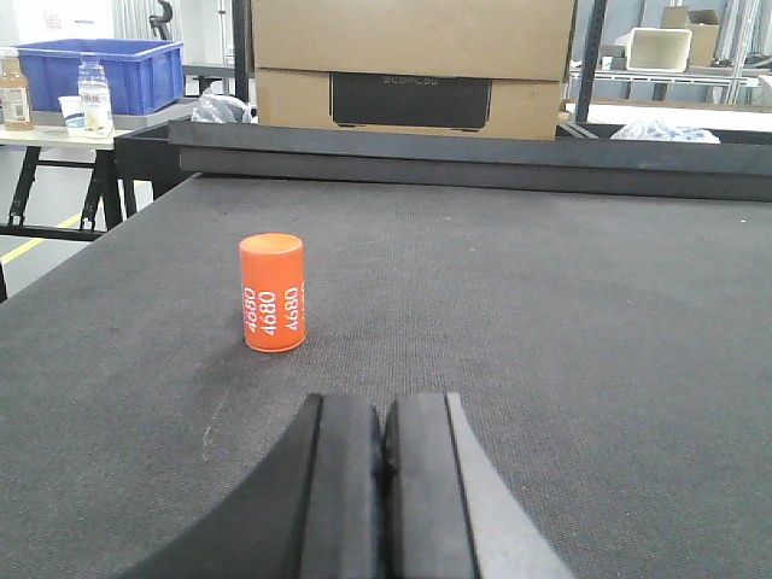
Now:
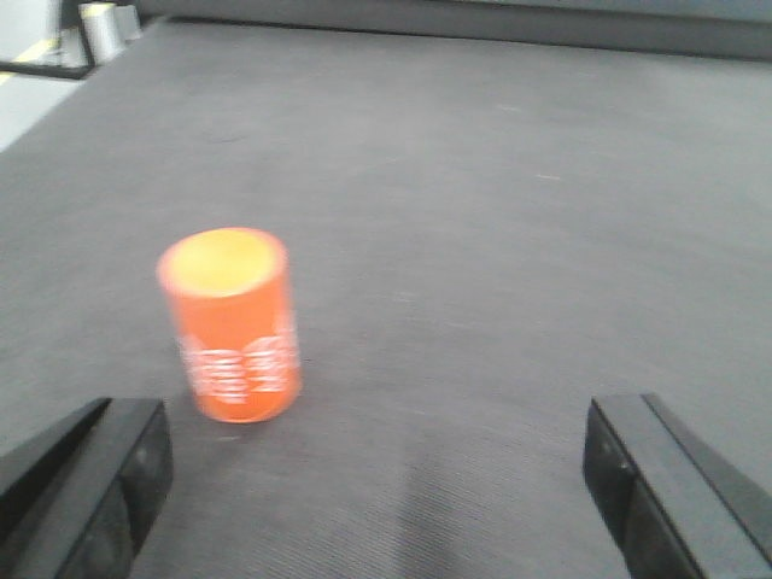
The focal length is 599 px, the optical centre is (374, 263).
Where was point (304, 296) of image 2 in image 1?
[308, 303]
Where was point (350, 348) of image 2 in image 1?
[338, 324]
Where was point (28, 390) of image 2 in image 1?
[136, 342]
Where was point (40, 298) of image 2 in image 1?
[135, 306]
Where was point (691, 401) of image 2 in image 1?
[552, 343]
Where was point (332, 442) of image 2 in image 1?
[329, 358]
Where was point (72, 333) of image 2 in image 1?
[160, 319]
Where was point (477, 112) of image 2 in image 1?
[424, 221]
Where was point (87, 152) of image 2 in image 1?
[152, 243]
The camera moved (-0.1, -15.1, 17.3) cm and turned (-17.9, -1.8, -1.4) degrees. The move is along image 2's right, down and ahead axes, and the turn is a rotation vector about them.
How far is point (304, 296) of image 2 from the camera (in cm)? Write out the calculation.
Same point in image 1: (308, 303)
Lens distortion: small
Without the rotation = (308, 303) rotated by (17.9, 1.8, 1.4) degrees = (327, 111)
Parallax in y = 111 - 296 = -185 px
Pixels from centre = 111 - 263 = -152 px
Depth = (focal length * move down - pixels from centre * move ahead) / parallax = (599 * (-15.1) - (-152) * 17.3) / (-185) = (-9044.9 - (-2629.6)) / (-185) = -6415.3 / (-185) = 34.7 cm
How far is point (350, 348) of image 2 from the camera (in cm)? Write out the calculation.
Same point in image 1: (338, 324)
Lens distortion: small
Without the rotation = (338, 324) rotated by (17.9, 1.8, 1.4) degrees = (357, 134)
Parallax in y = 134 - 348 = -214 px
Pixels from centre = 134 - 263 = -129 px
Depth = (focal length * move down - pixels from centre * move ahead) / parallax = (599 * (-15.1) - (-129) * 17.3) / (-214) = (-9044.9 - (-2231.7)) / (-214) = -6813.2 / (-214) = 31.8 cm
